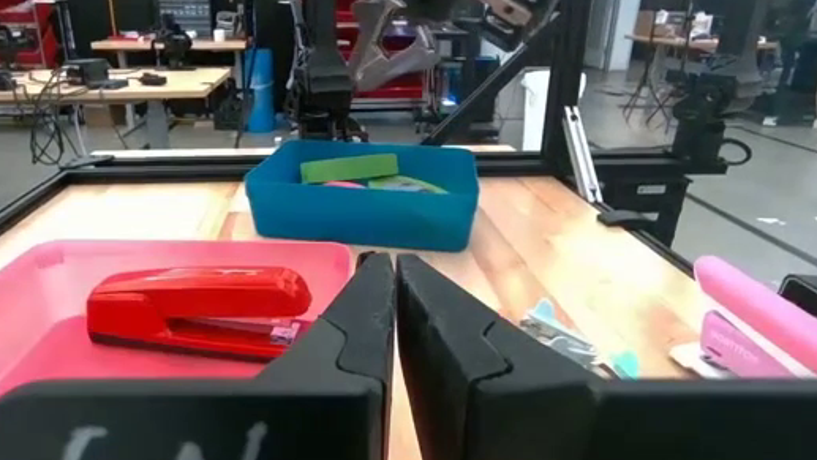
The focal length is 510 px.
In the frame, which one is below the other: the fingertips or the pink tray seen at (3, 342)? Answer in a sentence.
In the frame, the pink tray seen at (3, 342) is below the fingertips.
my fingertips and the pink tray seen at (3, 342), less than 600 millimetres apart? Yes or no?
Yes
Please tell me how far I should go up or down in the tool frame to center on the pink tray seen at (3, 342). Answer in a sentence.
Move the gripper 167 millimetres down.
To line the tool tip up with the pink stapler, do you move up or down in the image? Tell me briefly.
Down, toward the pink stapler.
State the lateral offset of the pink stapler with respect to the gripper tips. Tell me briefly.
Roughly 241 millimetres right for the pink stapler.
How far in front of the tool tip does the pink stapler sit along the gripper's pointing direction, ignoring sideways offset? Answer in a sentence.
It's 162 millimetres.
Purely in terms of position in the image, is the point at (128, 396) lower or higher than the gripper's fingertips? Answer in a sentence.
The point at (128, 396) is lower in the image.
